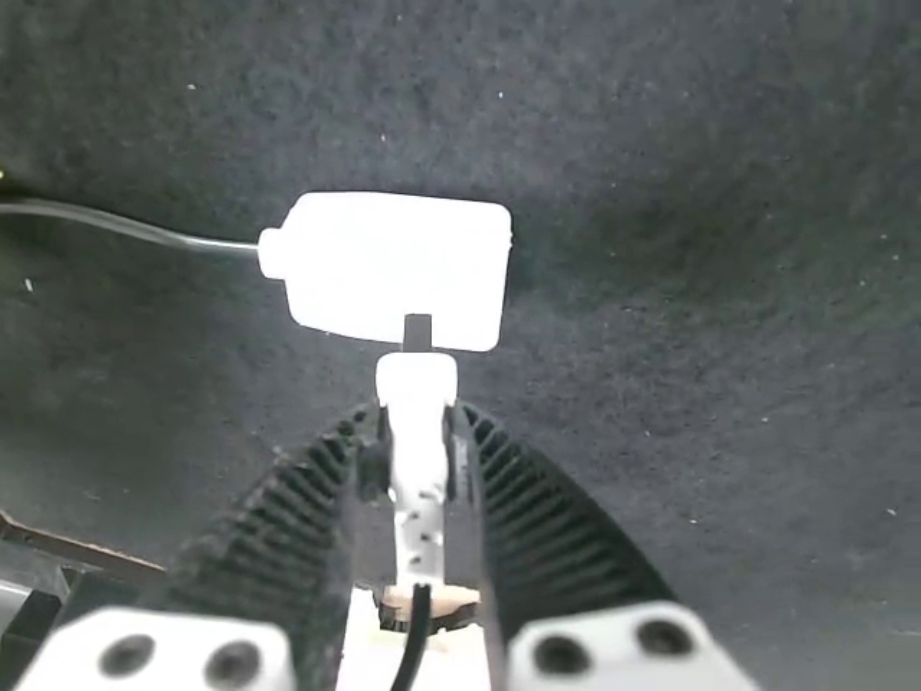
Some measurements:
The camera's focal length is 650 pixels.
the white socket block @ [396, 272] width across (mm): 33
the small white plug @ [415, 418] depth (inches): 5.1
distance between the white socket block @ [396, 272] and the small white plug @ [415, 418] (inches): 1.3
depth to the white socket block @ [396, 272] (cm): 13.9
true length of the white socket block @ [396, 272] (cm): 5.5
